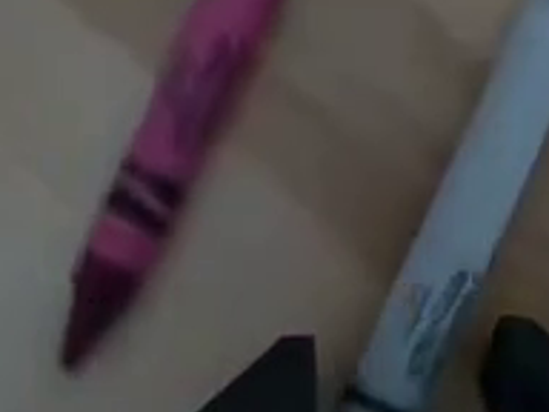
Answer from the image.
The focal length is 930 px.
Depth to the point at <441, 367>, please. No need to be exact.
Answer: about 11 centimeters
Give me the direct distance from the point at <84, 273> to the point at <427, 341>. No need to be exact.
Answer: about 4 centimeters
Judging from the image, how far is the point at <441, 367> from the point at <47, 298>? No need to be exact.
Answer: about 5 centimeters
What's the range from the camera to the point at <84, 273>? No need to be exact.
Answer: about 11 centimeters
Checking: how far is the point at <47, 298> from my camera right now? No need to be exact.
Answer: about 12 centimeters
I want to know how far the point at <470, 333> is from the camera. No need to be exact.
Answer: about 11 centimeters
